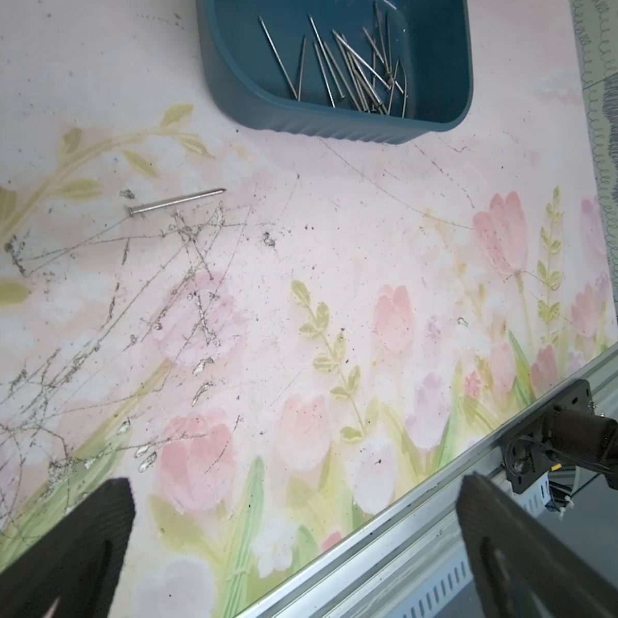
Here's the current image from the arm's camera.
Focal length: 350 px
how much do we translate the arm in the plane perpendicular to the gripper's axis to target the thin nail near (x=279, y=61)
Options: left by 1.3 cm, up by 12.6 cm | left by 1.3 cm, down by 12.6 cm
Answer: left by 1.3 cm, up by 12.6 cm
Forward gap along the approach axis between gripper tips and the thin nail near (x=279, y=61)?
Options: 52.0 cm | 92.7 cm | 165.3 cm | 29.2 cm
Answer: 29.2 cm
